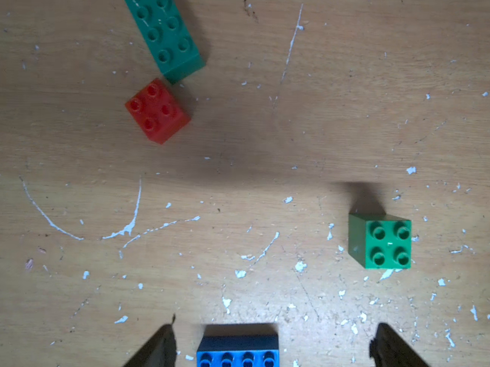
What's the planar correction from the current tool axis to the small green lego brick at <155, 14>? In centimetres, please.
8.1 cm to the left and 11.3 cm up
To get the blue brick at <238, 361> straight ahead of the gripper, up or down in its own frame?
Down
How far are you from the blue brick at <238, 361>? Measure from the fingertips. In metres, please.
0.128 m
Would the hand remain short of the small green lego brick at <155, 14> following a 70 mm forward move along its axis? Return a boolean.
True
